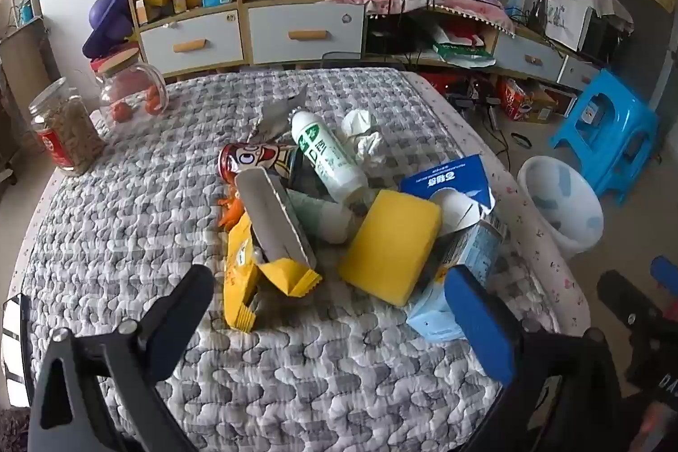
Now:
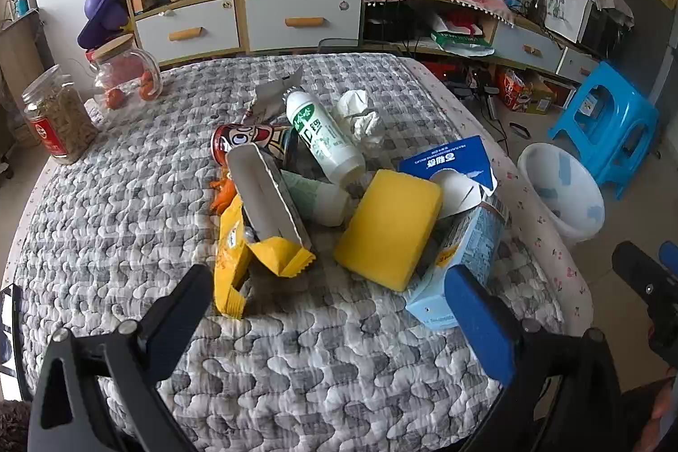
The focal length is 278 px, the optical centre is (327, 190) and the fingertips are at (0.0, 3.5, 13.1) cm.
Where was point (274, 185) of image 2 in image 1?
[281, 208]
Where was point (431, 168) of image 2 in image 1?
[431, 187]
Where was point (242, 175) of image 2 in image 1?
[250, 196]
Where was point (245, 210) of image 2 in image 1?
[253, 230]
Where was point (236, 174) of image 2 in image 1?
[244, 194]
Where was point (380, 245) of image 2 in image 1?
[382, 262]
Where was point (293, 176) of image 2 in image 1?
[299, 196]
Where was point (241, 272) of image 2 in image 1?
[250, 289]
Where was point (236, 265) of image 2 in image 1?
[246, 283]
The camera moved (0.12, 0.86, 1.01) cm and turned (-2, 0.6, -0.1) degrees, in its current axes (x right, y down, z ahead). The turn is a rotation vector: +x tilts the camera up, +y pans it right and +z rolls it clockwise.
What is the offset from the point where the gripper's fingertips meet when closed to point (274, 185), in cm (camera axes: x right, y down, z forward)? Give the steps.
Match in image 1: (281, 208)
Lens distortion: small
Corrected for the turn = (281, 208) rotated by (2, -0.6, 0.1) degrees = (278, 198)
Disparity in y = 198 - 185 = 13 px
Pixels from centre = 198 - 190 = 8 px
Depth = (focal length · move down - pixels from centre · move ahead) / disparity = (278 · 0.86 - 8 · 1.01) / 13 = (239.08 - 8.08) / 13 = 231 / 13 = 17.8 cm
Right of the camera = (x - centre x) · depth / focal length = (274 - 327) · 17.8 / 278 = -3.4 cm
Down from the camera = (y - centre y) · depth / focal length = (185 - 190) · 17.8 / 278 = -0.3 cm
Offset = (right, down, depth) - fingertips = (-3.4, -0.3, 17.8) - (0.0, 3.5, 13.1) = (-3.4, -3.8, 4.7) cm
Is that point where the fingertips would close? no
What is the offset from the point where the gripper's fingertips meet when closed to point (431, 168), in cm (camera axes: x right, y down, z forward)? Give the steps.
Match in image 1: (431, 187)
Lens distortion: small
Corrected for the turn = (431, 187) rotated by (2, -0.6, 0.1) degrees = (428, 177)
Disparity in y = 177 - 168 = 9 px, too small to triangulate
Estimated depth ≈ 24.3 cm
Right of the camera ≈ 9.5 cm
Down from the camera ≈ -2.1 cm
Offset = (right, down, depth) - fingertips = (9.5, -2.1, 24.3) - (0.0, 3.5, 13.1) = (9.5, -5.6, 11.2) cm
Is that point where the fingertips would close? no
